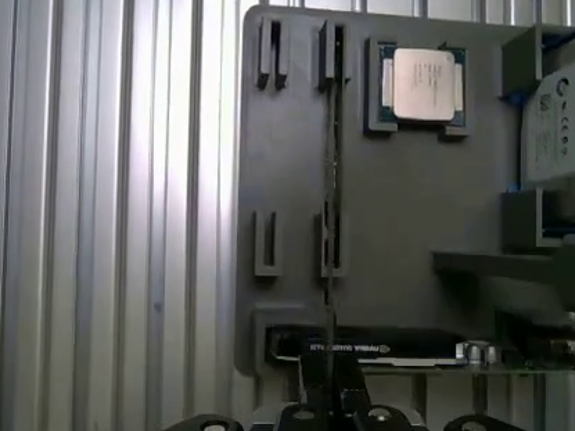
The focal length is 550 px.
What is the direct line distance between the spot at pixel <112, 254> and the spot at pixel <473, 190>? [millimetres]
218 mm
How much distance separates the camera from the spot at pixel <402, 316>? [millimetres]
322 mm
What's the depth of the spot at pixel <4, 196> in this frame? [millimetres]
305 mm
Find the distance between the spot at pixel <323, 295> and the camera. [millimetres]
316 mm
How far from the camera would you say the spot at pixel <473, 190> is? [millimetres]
333 mm
